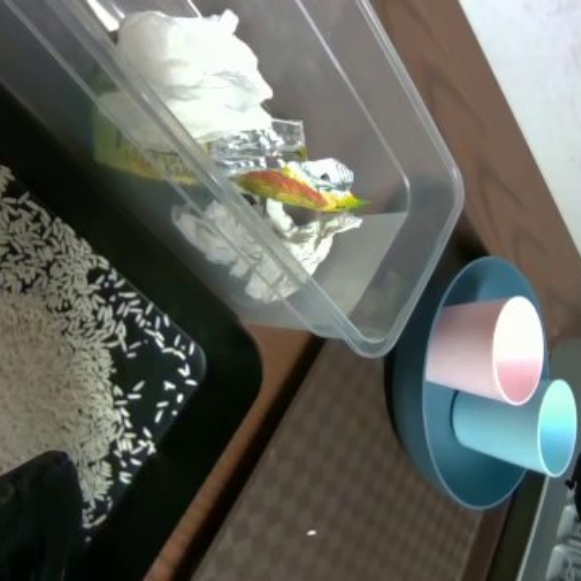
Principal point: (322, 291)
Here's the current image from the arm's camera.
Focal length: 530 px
In the camera frame (x right, y down, z forward), what are the coordinates of the light blue cup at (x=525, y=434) if the origin is placed at the point where the gripper's fingertips meet? Use inches.
6.1, 3.0, 11.9

